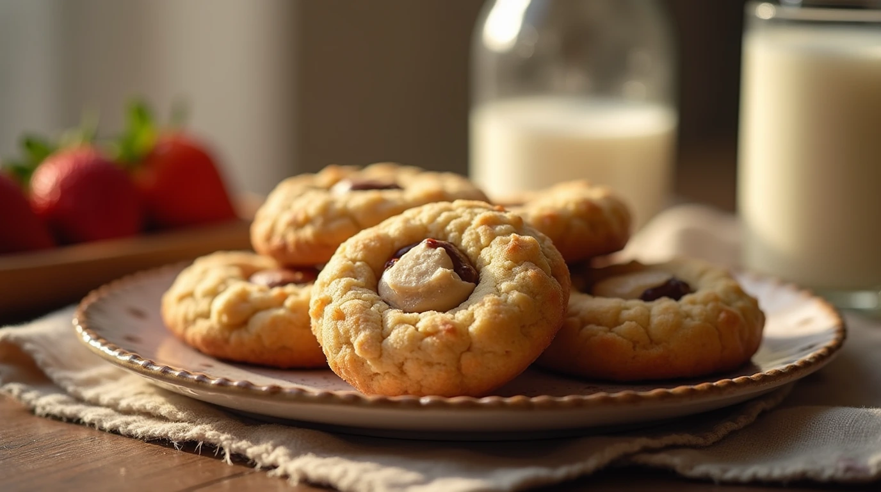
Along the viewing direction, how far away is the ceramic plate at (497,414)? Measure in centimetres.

The ceramic plate at (497,414) sits about 32.9 centimetres away.

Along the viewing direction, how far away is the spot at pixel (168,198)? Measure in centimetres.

56.0 centimetres.

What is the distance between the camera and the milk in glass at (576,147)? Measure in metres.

0.585 metres from the camera.

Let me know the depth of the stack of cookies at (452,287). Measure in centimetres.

That's 35.6 centimetres.

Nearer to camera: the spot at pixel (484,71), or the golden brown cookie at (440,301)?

That would be the golden brown cookie at (440,301).

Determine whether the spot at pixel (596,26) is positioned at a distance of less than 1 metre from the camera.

Yes.

